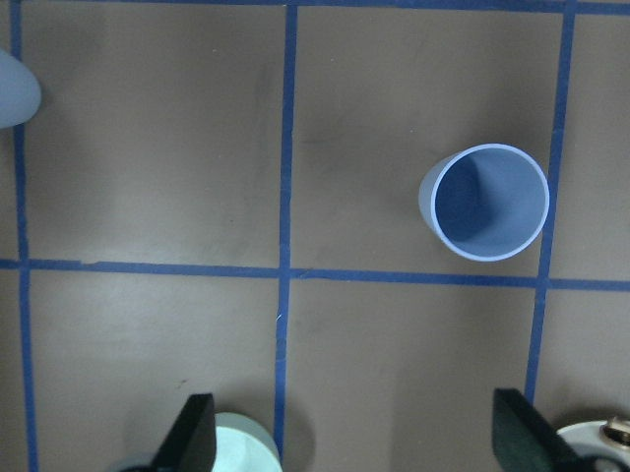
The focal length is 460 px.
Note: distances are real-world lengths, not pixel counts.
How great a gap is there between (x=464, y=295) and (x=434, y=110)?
6.67 inches

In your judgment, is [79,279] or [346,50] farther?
[79,279]

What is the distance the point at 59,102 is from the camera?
1.335 ft

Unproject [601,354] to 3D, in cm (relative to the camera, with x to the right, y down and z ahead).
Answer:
(26.7, 11.1, 42.7)

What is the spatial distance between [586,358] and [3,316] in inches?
21.84

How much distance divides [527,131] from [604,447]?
0.309 metres

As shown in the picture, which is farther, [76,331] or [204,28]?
[76,331]

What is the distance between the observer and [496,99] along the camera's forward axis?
39.7cm

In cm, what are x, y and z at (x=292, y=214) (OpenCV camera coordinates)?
(-2.2, -1.9, 41.6)

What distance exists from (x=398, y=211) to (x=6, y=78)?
0.333 meters

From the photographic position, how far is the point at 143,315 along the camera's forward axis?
43.3 centimetres

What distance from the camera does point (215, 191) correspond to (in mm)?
414

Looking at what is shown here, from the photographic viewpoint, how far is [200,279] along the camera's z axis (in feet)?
1.399

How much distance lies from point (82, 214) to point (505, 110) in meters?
0.391

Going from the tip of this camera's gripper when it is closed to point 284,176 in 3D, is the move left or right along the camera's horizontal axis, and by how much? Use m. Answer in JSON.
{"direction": "left", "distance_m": 0.041}

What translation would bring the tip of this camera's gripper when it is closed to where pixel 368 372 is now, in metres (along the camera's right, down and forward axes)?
(0.037, 0.072, 0.275)

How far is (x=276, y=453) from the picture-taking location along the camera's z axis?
41.5 centimetres

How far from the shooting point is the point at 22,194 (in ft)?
1.376

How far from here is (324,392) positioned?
0.439m

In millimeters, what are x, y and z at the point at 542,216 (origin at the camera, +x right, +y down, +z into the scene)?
(152, -13, 307)

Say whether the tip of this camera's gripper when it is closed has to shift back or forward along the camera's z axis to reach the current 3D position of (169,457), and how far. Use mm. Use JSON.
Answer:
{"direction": "back", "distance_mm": 50}

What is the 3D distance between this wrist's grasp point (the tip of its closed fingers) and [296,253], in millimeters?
266

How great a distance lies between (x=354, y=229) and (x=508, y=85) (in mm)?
182

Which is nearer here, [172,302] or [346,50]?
[346,50]

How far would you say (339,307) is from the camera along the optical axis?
42.7cm
